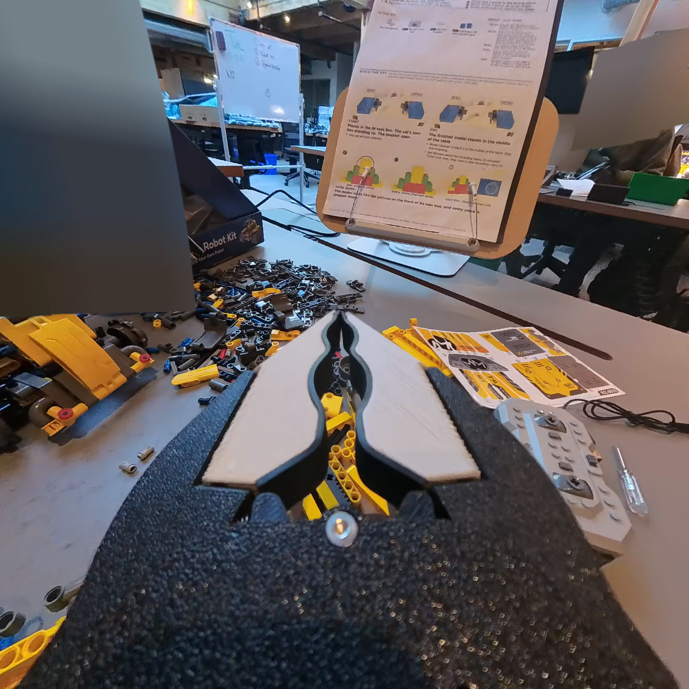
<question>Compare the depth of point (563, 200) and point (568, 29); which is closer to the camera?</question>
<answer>point (563, 200)</answer>
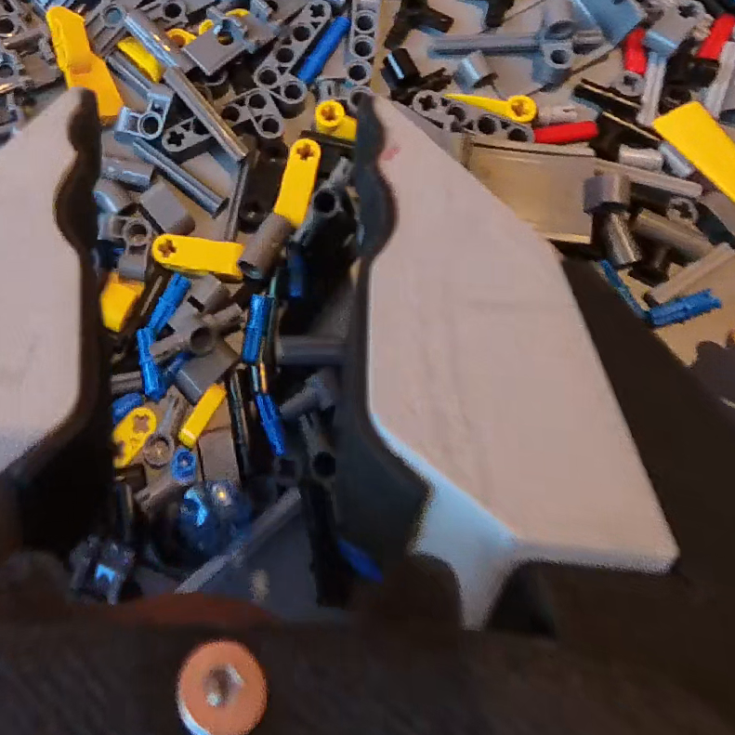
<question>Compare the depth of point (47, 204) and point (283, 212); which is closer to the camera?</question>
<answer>point (47, 204)</answer>
